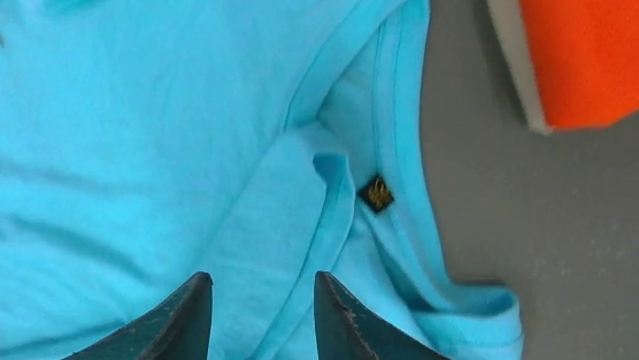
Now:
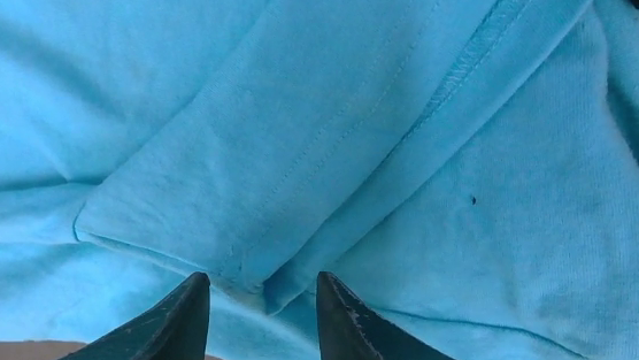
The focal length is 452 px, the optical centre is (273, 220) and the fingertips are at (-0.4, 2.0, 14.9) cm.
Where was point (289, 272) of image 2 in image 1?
out of view
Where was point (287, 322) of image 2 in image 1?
out of view
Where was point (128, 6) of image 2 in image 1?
[157, 228]
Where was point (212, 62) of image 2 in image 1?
[198, 252]
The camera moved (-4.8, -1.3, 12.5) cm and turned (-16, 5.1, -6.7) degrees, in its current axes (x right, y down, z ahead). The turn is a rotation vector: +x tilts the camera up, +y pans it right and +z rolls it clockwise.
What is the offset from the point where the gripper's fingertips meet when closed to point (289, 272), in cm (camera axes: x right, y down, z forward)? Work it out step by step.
Same point in image 1: out of view, so can't triangulate
Depth: about 15.7 cm
Right of the camera = (x - centre x) * depth / focal length = (289 - 273) * 15.7 / 452 = 0.6 cm
Down from the camera = (y - centre y) * depth / focal length = (272 - 220) * 15.7 / 452 = 1.8 cm
From the fingertips = (right, down, depth) - fingertips = (0.6, 1.8, 15.7) - (-0.4, 2.0, 14.9) = (1.0, -0.2, 0.8) cm
Between the fingers? maybe
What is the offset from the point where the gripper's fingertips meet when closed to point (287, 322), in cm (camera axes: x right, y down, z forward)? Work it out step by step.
Same point in image 1: out of view, so can't triangulate
Depth: about 15.9 cm
Right of the camera = (x - centre x) * depth / focal length = (287 - 273) * 15.9 / 452 = 0.5 cm
Down from the camera = (y - centre y) * depth / focal length = (322 - 220) * 15.9 / 452 = 3.6 cm
From the fingertips = (right, down, depth) - fingertips = (0.5, 3.6, 15.9) - (-0.4, 2.0, 14.9) = (0.9, 1.6, 1.0) cm
Between the fingers? maybe
